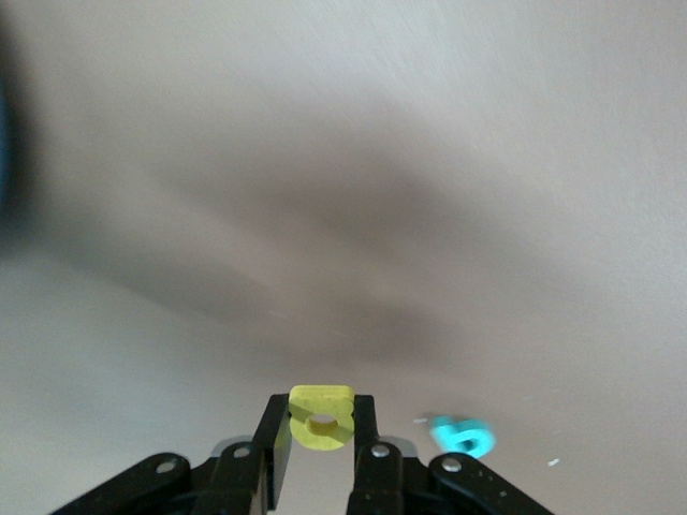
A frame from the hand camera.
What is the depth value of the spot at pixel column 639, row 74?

16.5 cm.

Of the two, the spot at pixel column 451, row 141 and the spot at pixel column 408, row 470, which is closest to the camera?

The spot at pixel column 408, row 470.

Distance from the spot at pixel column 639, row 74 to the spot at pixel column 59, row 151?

24.5 cm.

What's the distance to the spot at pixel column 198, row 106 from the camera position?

17.3 cm.

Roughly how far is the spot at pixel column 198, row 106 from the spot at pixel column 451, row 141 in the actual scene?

10.8 cm.

